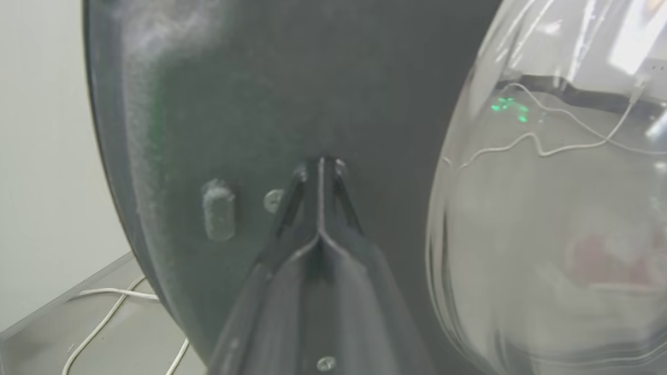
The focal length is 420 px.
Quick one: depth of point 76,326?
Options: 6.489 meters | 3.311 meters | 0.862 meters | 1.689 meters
0.862 meters
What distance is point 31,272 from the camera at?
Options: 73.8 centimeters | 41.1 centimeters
73.8 centimeters
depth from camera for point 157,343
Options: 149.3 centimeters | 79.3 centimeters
79.3 centimeters
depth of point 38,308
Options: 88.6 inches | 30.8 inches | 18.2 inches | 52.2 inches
30.8 inches
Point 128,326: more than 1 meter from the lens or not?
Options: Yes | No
No
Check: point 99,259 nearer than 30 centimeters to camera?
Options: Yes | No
No
